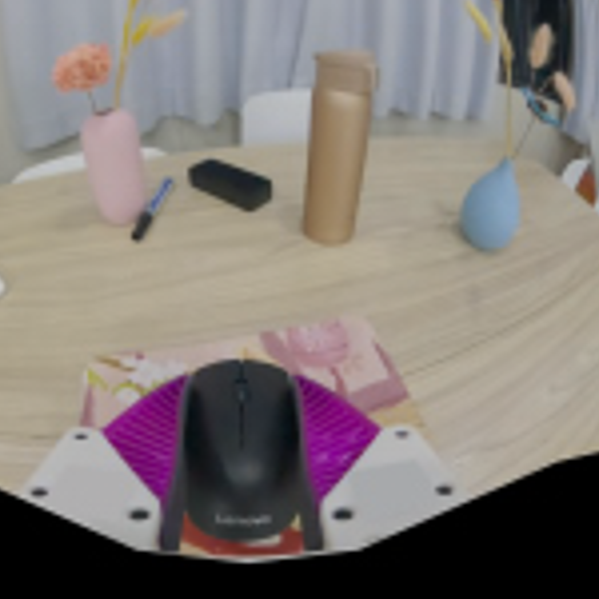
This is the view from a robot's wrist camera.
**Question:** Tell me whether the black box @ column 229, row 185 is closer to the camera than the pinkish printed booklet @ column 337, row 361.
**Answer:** no

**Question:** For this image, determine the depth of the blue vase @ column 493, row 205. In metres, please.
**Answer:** 0.368 metres

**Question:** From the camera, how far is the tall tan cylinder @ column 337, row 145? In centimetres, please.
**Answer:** 31.7 centimetres

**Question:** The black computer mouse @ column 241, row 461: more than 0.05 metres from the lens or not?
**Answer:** yes

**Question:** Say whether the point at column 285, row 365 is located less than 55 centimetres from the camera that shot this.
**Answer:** yes

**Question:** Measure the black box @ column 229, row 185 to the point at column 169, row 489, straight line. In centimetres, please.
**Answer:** 41.2 centimetres

